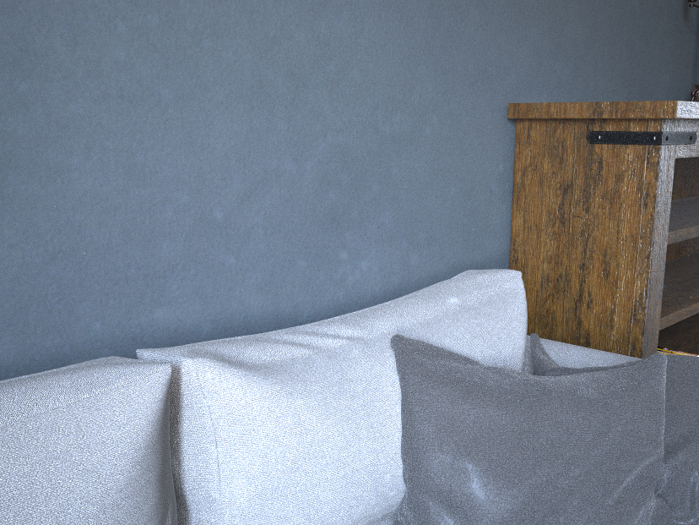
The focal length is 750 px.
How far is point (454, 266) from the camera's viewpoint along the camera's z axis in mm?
1941

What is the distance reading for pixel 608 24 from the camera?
2.33 m

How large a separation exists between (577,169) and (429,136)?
41 centimetres

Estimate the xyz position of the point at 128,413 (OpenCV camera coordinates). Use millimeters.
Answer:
(-282, 193, 961)

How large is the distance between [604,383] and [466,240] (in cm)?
74

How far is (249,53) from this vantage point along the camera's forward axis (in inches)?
55.7

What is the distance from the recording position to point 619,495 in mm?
1158

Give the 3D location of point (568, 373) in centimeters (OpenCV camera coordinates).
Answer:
(43, 21, 143)

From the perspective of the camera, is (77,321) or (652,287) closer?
(77,321)

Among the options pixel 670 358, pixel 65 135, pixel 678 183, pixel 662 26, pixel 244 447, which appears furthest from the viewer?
pixel 678 183

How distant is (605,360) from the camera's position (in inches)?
65.8

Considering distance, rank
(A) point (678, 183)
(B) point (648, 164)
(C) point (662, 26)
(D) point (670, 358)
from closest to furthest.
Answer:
(D) point (670, 358) → (B) point (648, 164) → (C) point (662, 26) → (A) point (678, 183)

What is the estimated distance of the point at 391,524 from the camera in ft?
4.30

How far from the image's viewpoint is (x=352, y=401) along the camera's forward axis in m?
1.18

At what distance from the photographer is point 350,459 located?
1.15 metres

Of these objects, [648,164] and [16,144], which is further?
[648,164]

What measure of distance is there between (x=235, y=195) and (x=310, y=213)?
192mm

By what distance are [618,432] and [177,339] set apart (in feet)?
2.58

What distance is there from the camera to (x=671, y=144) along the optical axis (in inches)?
69.7

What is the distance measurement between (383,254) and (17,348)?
0.83 meters

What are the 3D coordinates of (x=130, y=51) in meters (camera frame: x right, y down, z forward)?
(-0.36, -0.34, 1.25)

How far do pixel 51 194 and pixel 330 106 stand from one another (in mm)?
609

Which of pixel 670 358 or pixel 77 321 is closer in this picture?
pixel 77 321
